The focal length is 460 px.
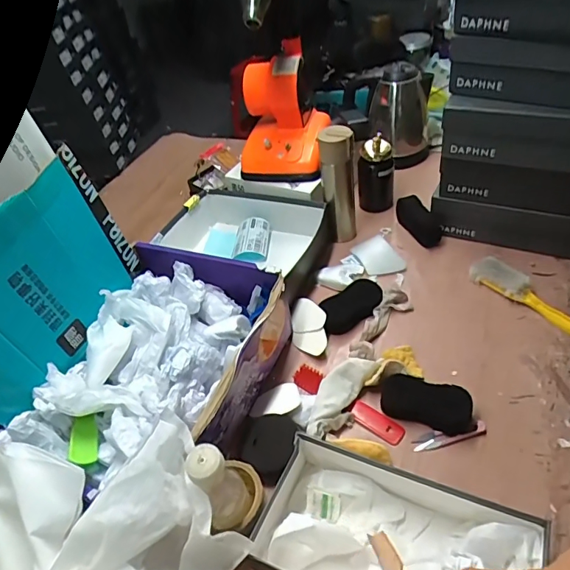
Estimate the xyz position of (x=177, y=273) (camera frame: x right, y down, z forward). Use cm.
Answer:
(-17.7, -1.9, 76.1)

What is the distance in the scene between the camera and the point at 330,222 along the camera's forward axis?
0.944m

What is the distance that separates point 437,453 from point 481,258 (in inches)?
15.68

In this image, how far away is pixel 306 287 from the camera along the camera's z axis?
89.0cm

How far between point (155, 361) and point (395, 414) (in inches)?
14.34

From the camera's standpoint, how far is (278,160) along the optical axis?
940 mm

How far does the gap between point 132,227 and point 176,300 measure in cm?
47.7

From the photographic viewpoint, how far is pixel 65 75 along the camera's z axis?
1980mm

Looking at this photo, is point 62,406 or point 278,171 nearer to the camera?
point 62,406

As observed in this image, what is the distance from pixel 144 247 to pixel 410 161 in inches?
27.30

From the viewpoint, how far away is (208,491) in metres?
0.502

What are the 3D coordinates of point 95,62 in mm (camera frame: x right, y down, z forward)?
(-872, -1021, 2113)

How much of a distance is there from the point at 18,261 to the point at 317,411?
1.506ft

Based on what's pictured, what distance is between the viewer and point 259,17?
703 millimetres

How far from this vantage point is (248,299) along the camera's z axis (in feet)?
2.566

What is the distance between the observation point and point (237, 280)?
0.762 meters

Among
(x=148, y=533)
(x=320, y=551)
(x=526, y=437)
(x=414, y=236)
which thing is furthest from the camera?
(x=414, y=236)

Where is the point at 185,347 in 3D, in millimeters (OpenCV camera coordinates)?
(-141, 88, 648)

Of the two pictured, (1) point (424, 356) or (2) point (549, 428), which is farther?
(1) point (424, 356)

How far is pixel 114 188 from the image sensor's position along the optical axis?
1.217 metres

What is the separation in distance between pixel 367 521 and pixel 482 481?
0.546 feet

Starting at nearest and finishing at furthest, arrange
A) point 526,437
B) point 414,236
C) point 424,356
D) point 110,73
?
point 526,437
point 424,356
point 414,236
point 110,73
